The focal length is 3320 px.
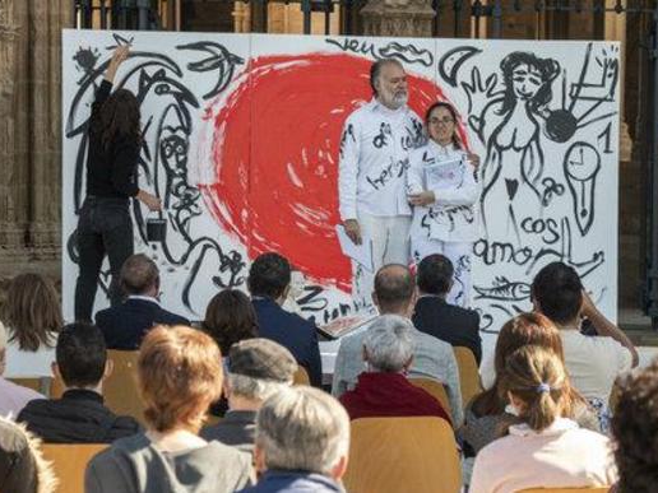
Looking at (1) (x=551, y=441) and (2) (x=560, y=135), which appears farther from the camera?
(2) (x=560, y=135)

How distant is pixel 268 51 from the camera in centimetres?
1853

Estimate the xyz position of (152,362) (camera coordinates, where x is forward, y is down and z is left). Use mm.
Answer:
(8004, 280, 425)

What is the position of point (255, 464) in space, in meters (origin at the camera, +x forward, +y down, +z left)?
(7.39, 0.49, 0.16)

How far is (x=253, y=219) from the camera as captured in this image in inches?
728

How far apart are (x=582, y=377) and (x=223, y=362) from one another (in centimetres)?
135

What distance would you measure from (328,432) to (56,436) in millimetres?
3216

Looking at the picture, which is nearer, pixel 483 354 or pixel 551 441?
pixel 551 441

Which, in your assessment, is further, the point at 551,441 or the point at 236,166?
the point at 236,166

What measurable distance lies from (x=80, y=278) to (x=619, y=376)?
26.4ft

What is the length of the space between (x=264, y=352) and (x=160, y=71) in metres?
9.58

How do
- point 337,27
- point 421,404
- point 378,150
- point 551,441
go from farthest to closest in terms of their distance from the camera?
point 337,27, point 378,150, point 421,404, point 551,441

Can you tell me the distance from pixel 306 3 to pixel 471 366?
283 inches

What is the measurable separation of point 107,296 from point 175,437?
1007cm

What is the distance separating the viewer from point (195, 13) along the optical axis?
134ft

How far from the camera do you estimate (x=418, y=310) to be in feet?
46.2

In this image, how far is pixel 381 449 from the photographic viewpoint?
10.0 meters

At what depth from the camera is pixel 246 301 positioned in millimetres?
11850

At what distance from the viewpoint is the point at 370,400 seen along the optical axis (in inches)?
432

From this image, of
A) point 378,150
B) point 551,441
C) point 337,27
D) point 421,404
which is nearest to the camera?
point 551,441

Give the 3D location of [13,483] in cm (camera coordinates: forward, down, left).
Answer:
(855, 61, 81)

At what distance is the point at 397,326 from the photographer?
37.9 feet

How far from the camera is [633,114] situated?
35.1 meters
